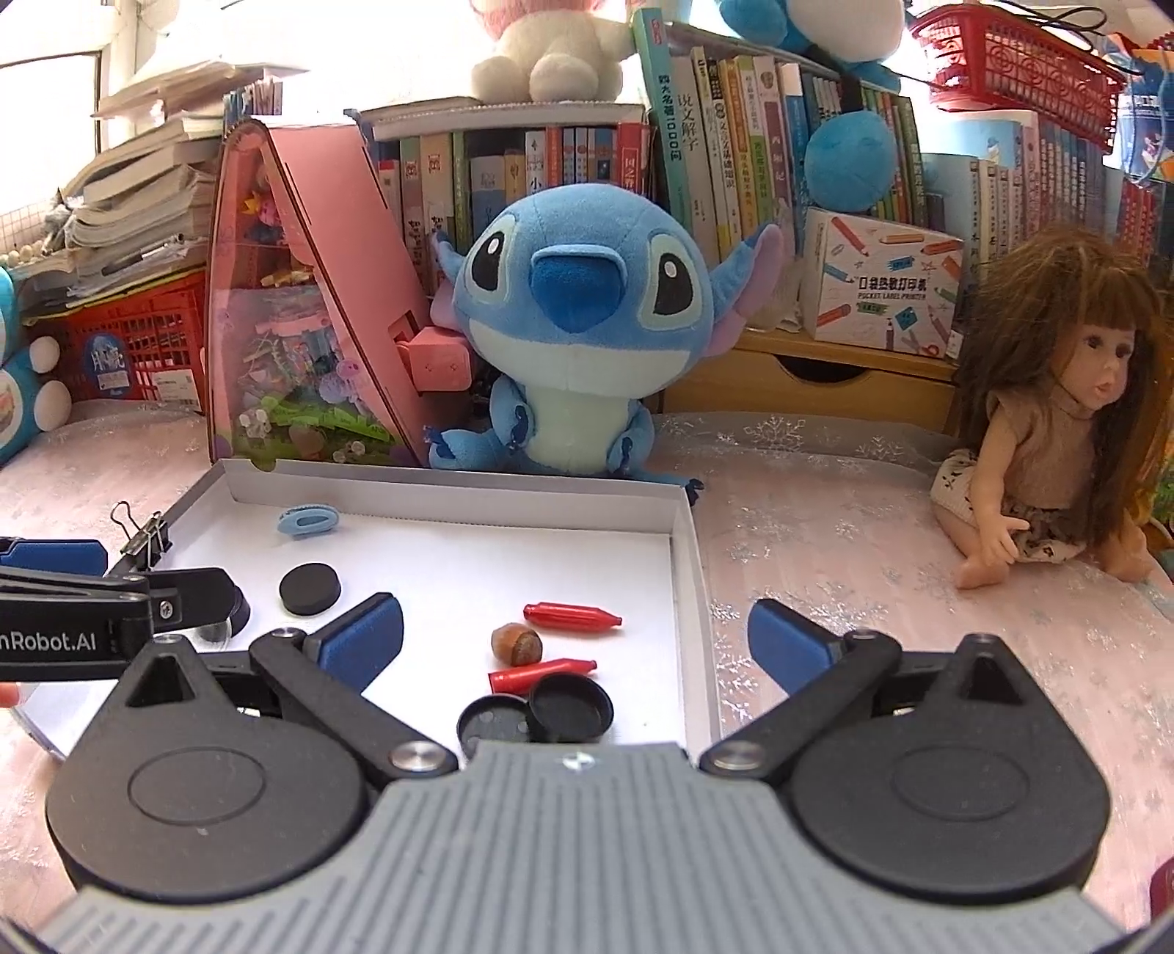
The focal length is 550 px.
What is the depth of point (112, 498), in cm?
31.2
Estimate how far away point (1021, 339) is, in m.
0.249
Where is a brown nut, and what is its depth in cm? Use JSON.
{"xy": [515, 643], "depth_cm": 22.2}
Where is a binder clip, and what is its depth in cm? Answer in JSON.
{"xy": [144, 548], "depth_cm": 23.3}
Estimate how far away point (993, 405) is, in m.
0.298
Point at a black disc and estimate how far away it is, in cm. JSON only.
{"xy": [312, 588], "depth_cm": 25.2}
